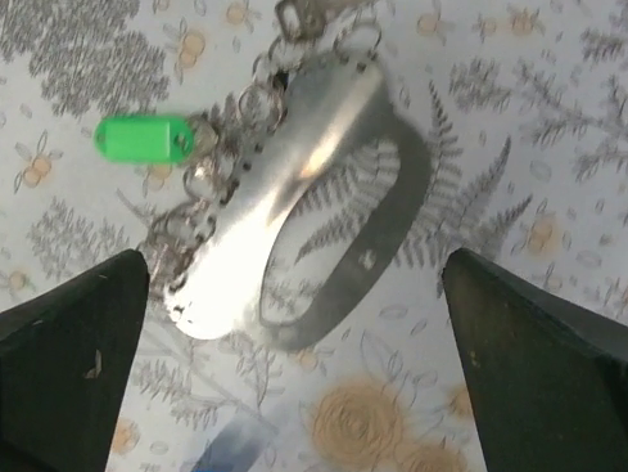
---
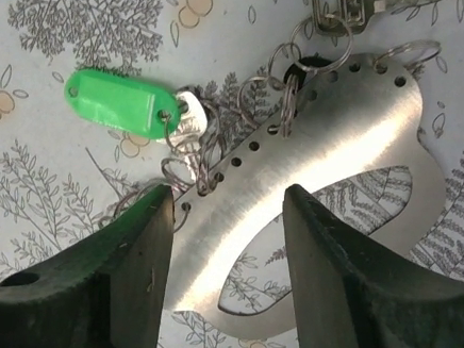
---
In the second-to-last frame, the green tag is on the left.
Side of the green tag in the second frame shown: left.
